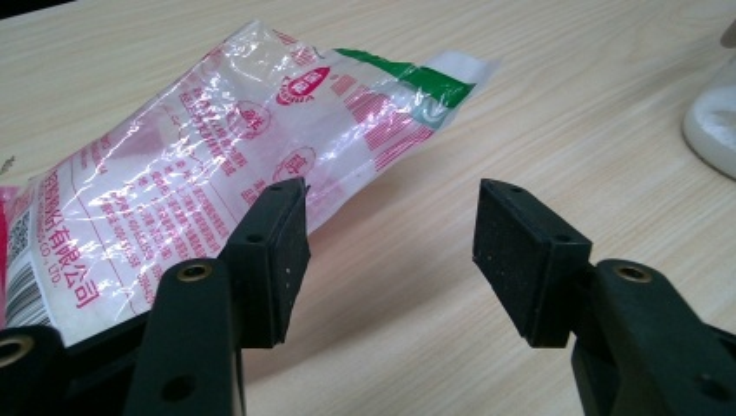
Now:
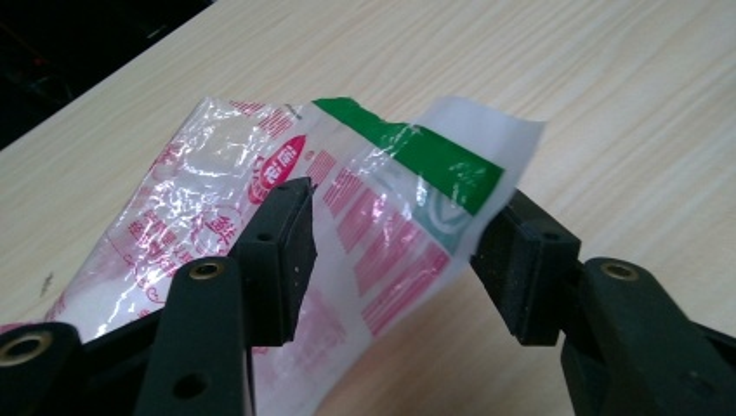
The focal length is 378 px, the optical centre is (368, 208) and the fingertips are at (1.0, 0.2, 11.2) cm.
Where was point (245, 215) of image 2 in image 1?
[273, 113]
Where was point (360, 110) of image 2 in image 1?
[374, 56]
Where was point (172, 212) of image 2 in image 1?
[214, 96]
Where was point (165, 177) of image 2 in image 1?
[213, 69]
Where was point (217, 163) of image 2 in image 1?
[256, 71]
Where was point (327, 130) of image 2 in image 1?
[348, 65]
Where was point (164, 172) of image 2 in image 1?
[213, 64]
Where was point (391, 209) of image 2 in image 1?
[396, 106]
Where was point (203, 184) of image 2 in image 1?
[242, 82]
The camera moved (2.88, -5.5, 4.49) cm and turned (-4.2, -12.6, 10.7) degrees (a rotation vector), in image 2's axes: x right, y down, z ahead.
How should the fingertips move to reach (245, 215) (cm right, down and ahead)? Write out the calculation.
Match in image 1: (273, 113)
Lens distortion: small
With the camera's turn undone = (273, 113) rotated by (4.2, 12.6, -10.7) degrees = (339, 98)
Parallax in y = 98 - 215 = -117 px
Pixels from centre = 98 - 208 = -110 px
Depth = (focal length * move down - pixels from centre * move ahead) / parallax = (378 * (-5.5) - (-110) * 4.49) / (-117) = (-2079 - (-493.9)) / (-117) = -1585.1 / (-117) = 13.5 cm
Right of the camera = (x - centre x) * depth / focal length = (245 - 368) * 13.5 / 378 = -4.4 cm
Down from the camera = (y - centre y) * depth / focal length = (215 - 208) * 13.5 / 378 = 0.2 cm
From the fingertips = (right, down, depth) - fingertips = (-4.4, 0.2, 13.5) - (1.0, 0.2, 11.2) = (-5.4, 0.0, 2.3) cm
Between the fingers? no
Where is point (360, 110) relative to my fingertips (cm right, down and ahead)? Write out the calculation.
Match in image 1: (374, 56)
Lens distortion: small
With the camera's turn undone = (374, 56) rotated by (4.2, 12.6, -10.7) degrees = (427, 13)
Parallax in y = 13 - 110 = -97 px
Pixels from centre = 13 - 208 = -195 px
Depth = (focal length * move down - pixels from centre * move ahead) / parallax = (378 * (-5.5) - (-195) * 4.49) / (-97) = (-2079 - (-875.55)) / (-97) = -1203.45 / (-97) = 12.4 cm
Right of the camera = (x - centre x) * depth / focal length = (360 - 368) * 12.4 / 378 = -0.3 cm
Down from the camera = (y - centre y) * depth / focal length = (110 - 208) * 12.4 / 378 = -3.2 cm
From the fingertips = (right, down, depth) - fingertips = (-0.3, -3.2, 12.4) - (1.0, 0.2, 11.2) = (-1.3, -3.4, 1.2) cm
Between the fingers? no
